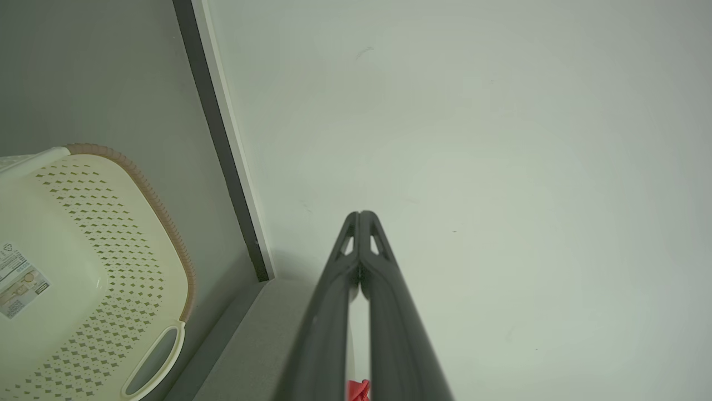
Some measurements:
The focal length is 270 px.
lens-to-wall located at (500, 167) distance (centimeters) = 41.1
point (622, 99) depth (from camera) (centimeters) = 34.6
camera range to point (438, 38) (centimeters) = 35.1
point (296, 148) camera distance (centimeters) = 47.8
